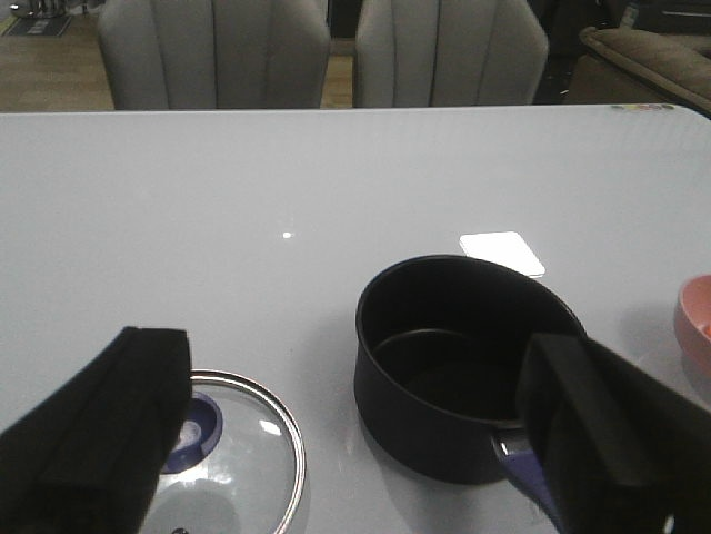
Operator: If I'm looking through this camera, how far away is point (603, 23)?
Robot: Roughly 78.8 inches.
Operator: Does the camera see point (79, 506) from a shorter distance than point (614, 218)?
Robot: Yes.
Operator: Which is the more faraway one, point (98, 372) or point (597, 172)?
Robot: Point (597, 172), it's more distant.
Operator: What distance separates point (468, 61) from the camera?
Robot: I'd estimate 54.3 inches.
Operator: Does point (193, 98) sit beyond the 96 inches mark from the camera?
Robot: No.
